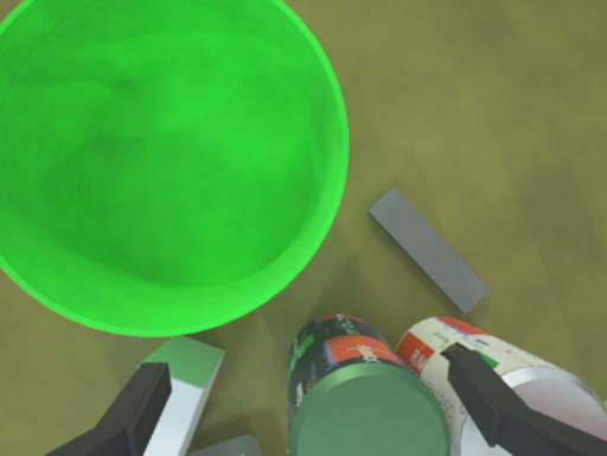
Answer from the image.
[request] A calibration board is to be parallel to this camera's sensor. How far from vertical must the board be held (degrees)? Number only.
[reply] 87
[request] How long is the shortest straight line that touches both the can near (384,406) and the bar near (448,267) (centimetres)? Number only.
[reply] 5.7
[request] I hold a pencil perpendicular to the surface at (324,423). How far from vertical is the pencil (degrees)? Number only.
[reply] 0
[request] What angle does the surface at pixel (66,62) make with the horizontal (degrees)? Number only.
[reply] 85
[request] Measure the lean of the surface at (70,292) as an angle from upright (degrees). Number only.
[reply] 4
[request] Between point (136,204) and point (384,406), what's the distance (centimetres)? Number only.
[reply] 21.0
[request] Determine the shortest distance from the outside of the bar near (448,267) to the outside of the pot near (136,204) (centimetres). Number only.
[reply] 3.9
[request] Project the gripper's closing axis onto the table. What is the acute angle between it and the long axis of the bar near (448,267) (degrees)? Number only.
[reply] 48
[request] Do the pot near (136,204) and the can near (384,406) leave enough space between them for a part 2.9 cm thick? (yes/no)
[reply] Yes
